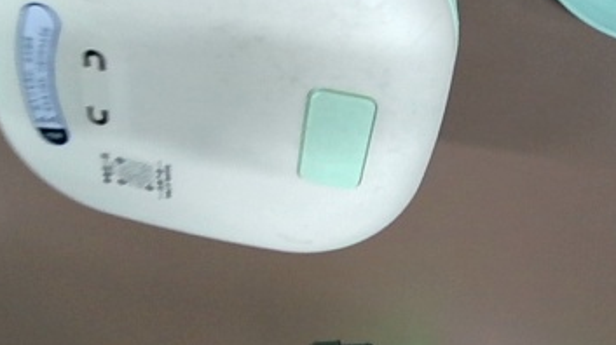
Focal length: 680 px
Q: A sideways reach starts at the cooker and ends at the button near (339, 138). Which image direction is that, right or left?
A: right
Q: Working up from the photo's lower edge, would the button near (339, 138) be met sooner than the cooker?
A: yes
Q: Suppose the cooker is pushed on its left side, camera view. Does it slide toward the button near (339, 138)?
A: yes
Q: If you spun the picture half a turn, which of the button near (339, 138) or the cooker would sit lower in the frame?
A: the cooker
